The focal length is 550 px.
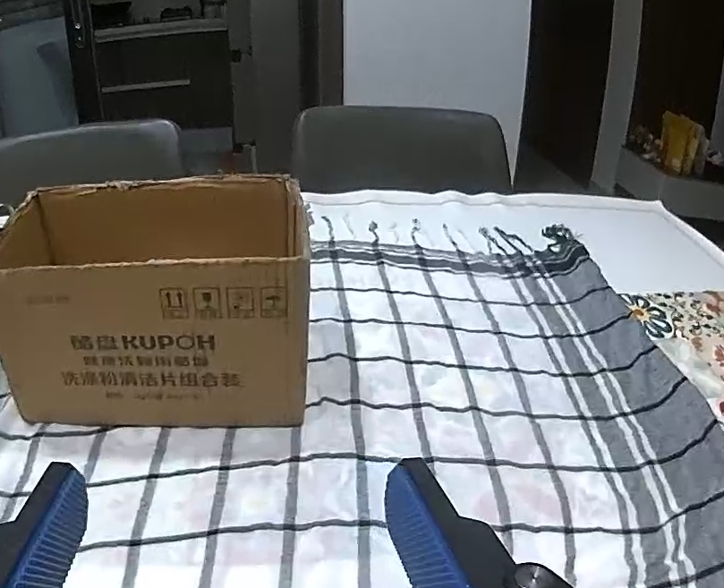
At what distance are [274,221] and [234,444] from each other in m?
0.192

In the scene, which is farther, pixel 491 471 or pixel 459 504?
pixel 491 471

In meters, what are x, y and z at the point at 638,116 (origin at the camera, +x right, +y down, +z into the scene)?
(1.518, -0.930, 2.578)

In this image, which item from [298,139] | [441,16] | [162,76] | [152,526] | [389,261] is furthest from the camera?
[162,76]

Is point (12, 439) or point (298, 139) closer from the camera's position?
point (12, 439)

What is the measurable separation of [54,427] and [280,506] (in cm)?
19.4

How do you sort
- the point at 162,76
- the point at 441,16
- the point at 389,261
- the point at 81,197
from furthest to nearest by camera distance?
1. the point at 162,76
2. the point at 441,16
3. the point at 389,261
4. the point at 81,197

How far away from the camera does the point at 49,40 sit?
4.379ft

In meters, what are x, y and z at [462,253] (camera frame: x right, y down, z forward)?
(0.126, -0.050, 0.678)

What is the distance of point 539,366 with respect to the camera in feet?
1.650

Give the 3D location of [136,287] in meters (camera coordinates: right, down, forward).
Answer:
(-0.140, -0.005, 0.323)

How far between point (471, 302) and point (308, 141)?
39.6cm

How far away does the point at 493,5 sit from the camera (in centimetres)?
146.7

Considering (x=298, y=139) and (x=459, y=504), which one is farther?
(x=298, y=139)

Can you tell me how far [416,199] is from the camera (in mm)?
815

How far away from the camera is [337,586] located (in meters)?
0.302

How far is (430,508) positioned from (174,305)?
0.275m

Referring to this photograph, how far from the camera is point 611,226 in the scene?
0.811 meters

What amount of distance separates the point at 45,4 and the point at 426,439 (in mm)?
1611

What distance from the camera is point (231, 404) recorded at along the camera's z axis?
0.389 m

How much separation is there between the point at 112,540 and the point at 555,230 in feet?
2.238

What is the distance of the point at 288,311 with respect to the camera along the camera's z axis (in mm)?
351

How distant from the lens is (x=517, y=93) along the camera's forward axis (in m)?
1.634
